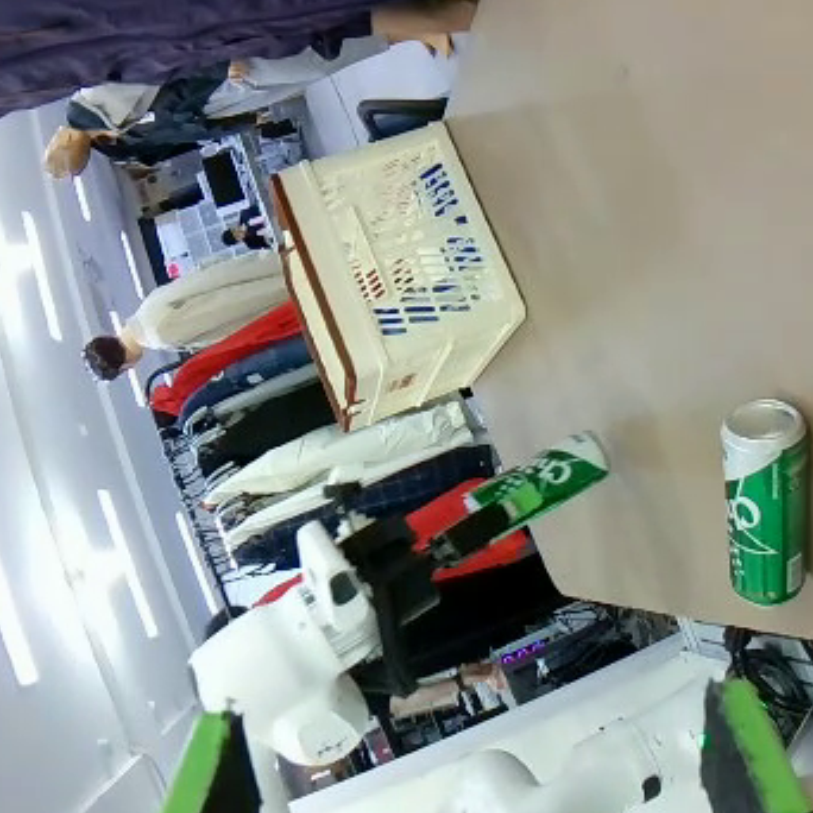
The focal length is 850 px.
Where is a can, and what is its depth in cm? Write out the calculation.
Position in the image: (764, 433)
Edge pixels: (726, 502), (807, 502)
Apparent span = 807 - 726 = 81 px
True span: about 5.1 cm
Distance = focal length * true span / apparent span = 850 * 5.1 / 81 = 53.5 cm
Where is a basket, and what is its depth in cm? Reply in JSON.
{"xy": [398, 279], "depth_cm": 88.0}
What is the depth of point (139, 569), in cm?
575.7
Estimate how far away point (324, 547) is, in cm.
68.6
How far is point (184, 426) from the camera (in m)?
2.253
